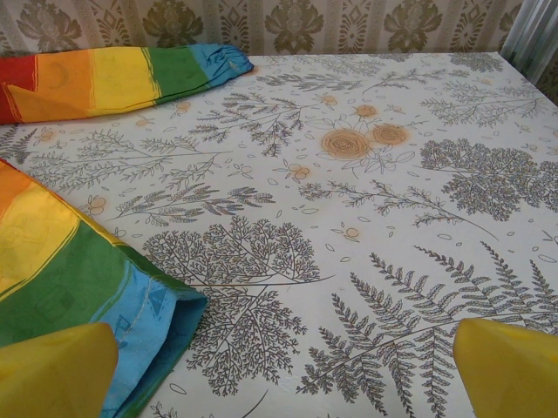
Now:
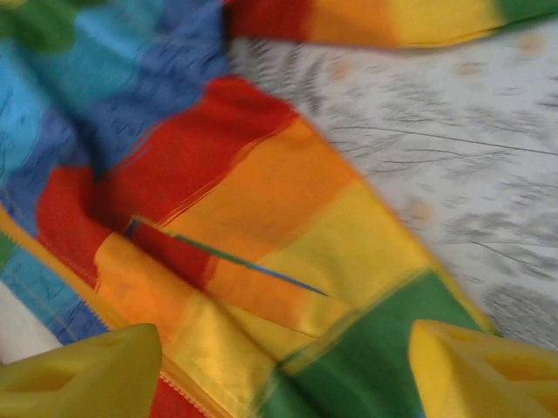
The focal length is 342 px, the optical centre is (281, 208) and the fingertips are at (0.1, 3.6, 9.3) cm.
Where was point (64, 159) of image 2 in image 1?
out of view
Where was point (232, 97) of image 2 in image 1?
out of view
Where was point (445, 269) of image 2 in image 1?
[113, 235]
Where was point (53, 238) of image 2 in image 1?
out of view
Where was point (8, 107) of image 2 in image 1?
out of view
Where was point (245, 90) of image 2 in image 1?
out of view
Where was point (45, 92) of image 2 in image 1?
out of view
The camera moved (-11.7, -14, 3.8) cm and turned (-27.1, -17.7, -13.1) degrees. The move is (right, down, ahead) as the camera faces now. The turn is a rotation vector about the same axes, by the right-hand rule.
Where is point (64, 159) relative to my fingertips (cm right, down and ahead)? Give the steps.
Same point in image 1: out of view, so can't triangulate
Depth ≈ 20.8 cm
Right of the camera ≈ -13.4 cm
Down from the camera ≈ -3.0 cm
Offset = (right, down, depth) − fingertips = (-13.4, -3.0, 20.8) − (0.1, 3.6, 9.3) = (-13.5, -6.6, 11.5) cm
Between the fingers? no
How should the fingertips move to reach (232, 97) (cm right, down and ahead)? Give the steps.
Same point in image 1: out of view, so can't triangulate
Depth ≈ 21.7 cm
Right of the camera = (x − centre x) × depth / focal length = (232 − 281) × 21.7 / 342 = -3.1 cm
Down from the camera = (y − centre y) × depth / focal length = (97 − 208) × 21.7 / 342 = -7.0 cm
Offset = (right, down, depth) − fingertips = (-3.1, -7.0, 21.7) − (0.1, 3.6, 9.3) = (-3.2, -10.6, 12.4) cm
Between the fingers? no
